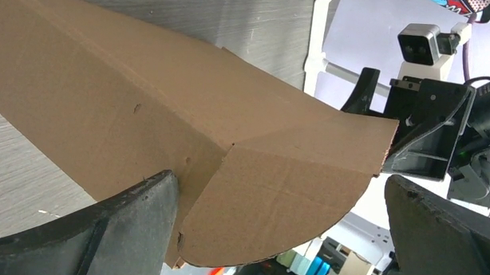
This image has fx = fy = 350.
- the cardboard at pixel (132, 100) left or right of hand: left
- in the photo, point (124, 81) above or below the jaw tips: above
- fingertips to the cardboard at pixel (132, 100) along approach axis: 26 millimeters
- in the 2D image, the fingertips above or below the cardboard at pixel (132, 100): below
